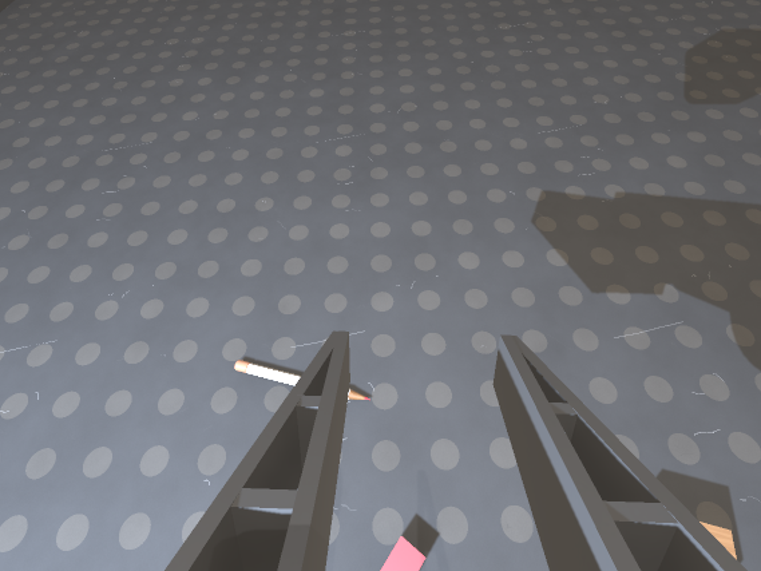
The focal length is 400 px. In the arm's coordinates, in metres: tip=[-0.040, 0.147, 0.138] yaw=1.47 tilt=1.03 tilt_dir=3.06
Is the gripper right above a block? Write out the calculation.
Block: at (403, 560)
Where the gripper would land if lowered vertically: (406, 471)
Error right in the image ≈ -0.003 m
Error up in the image ≈ -0.051 m
Image right, in the arm's axes = (cos(yaw), sin(yaw)) = (cos(1.47), sin(1.47)) = (0.101, 0.995)
Image up, in the arm's axes = (-sin(yaw), cos(yaw)) = (-0.995, 0.101)
Move = error right * image right + error up * image up = -0.003 * (0.101, 0.995) + (-0.051) * (-0.995, 0.101) = (0.050, -0.008) m
Goal = tip + move = (-0.040, 0.147) + (0.050, -0.008) = (0.010, 0.139) m
Length of the move = sqrt(0.050^2 + (-0.008)^2) = 0.051 m
Lined up (within 0.02 m)? 0.051 >= 0.02, so no
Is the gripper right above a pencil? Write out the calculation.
Pencil: at (281, 376)
Where the gripper would land if lowered vertically: (406, 471)
Error right in the image ≈ -0.099 m
Error up in the image ≈ 0.062 m
Image right, in the arm's axes = (cos(yaw), sin(yaw)) = (cos(1.47), sin(1.47)) = (0.101, 0.995)
Image up, in the arm's axes = (-sin(yaw), cos(yaw)) = (-0.995, 0.101)
Move = error right * image right + error up * image up = -0.099 * (0.101, 0.995) + 0.062 * (-0.995, 0.101) = (-0.072, -0.092) m
Goal = tip + move = (-0.040, 0.147) + (-0.072, -0.092) = (-0.112, 0.055) m
Length of the move = sqrt((-0.072)^2 + (-0.092)^2) = 0.117 m
Lined up (within 0.02 m)? 0.117 >= 0.02, so no
